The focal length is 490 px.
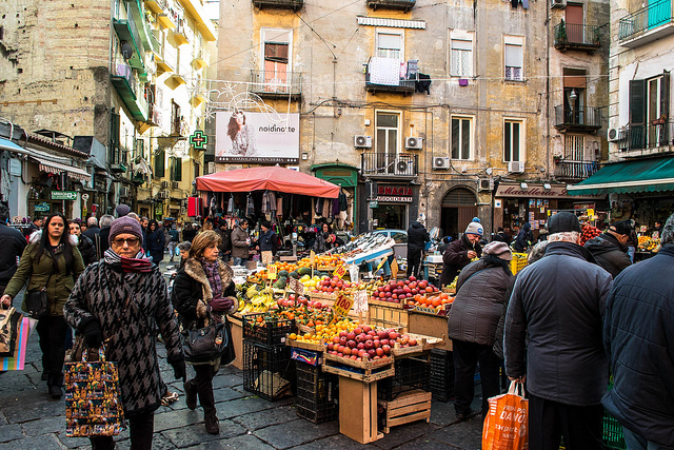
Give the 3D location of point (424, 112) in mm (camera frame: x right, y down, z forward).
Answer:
(3943, -5053, 21922)

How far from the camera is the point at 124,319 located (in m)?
3.12

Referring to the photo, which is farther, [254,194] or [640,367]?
[254,194]

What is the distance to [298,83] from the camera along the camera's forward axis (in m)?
20.9

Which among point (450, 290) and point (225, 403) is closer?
point (225, 403)

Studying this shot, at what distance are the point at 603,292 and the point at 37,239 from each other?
5.22 m

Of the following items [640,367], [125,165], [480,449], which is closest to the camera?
[640,367]

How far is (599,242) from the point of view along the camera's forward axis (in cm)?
557

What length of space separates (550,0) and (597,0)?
2.44m

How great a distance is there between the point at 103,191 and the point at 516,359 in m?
18.7

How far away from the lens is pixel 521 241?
52.8 feet

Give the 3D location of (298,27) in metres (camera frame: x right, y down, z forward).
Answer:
(-1.65, -8.47, 21.03)

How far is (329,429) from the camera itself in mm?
4566

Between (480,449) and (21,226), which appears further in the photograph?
(21,226)

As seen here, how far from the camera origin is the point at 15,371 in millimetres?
5996

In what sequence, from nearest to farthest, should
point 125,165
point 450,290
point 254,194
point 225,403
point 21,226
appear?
point 225,403, point 450,290, point 21,226, point 254,194, point 125,165

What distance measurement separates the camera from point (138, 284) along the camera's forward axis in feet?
10.4

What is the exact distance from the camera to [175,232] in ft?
72.5

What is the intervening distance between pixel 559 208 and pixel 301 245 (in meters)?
14.2

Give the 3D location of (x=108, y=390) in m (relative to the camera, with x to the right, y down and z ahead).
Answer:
(-1.40, 1.02, 3.01)

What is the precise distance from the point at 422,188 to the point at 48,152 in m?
14.4

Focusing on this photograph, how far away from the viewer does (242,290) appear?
7.91 meters

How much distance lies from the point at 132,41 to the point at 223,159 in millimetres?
6741
